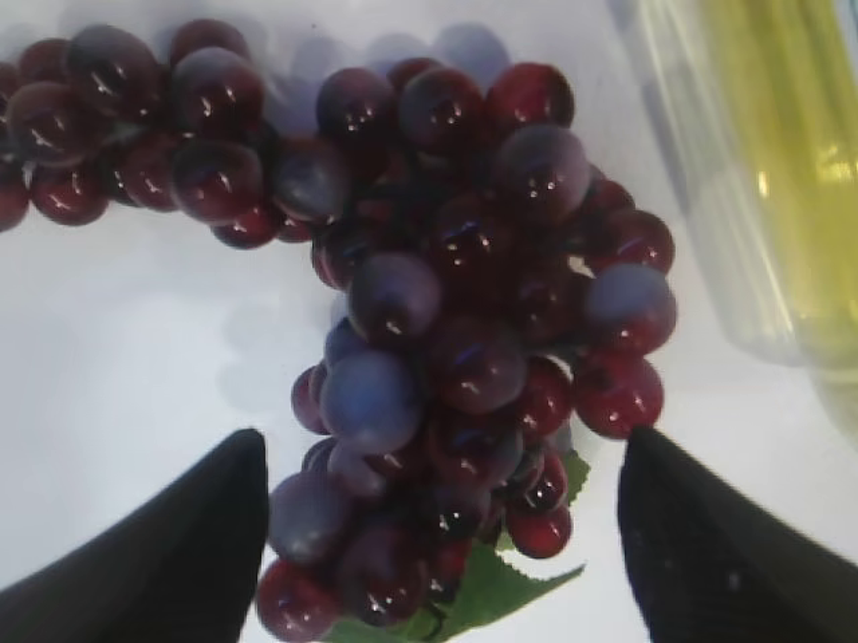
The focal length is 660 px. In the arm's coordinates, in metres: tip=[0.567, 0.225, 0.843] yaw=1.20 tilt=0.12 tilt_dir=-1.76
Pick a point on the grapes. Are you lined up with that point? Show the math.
Grapes: at (443, 323)
Spot straight below the gripper: (446, 452)
Gap right in the picture ≈ -0.002 m
Gap up in the picture ≈ 0.024 m
Picture right, in the arm's axes = (cos(yaw), sin(yaw)) = (cos(1.20), sin(1.20)) = (0.362, 0.932)
Picture up, in the arm's axes = (-sin(yaw), cos(yaw)) = (-0.932, 0.362)
Move = gap right × picture right + gap up × picture up = -0.002 × (0.362, 0.932) + 0.024 × (-0.932, 0.362) = (-0.023, 0.007) m
Target = tip + move = (0.567, 0.225) + (-0.023, 0.007) = (0.544, 0.232) m
Length of the move = √((-0.023)² + 0.007²) = 0.024 m
Lined up (within 0.02 m)? 0.024 ≥ 0.02, so no
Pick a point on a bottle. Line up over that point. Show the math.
Bottle: at (751, 176)
Spot straight below the gripper: (446, 452)
Gap right in the picture ≈ 0.070 m
Gap up in the picture ≈ 0.040 m
Picture right, in the arm's axes = (cos(yaw), sin(yaw)) = (cos(1.20), sin(1.20)) = (0.362, 0.932)
Picture up, in the arm's axes = (-sin(yaw), cos(yaw)) = (-0.932, 0.362)
Move = gap right × picture right + gap up × picture up = 0.070 × (0.362, 0.932) + 0.040 × (-0.932, 0.362) = (-0.012, 0.080) m
Target = tip + move = (0.567, 0.225) + (-0.012, 0.080) = (0.555, 0.305) m
Length of the move = √((-0.012)² + 0.080²) = 0.081 m
Lined up to begin with (within 0.02 m)? 0.081 ≥ 0.02, so no
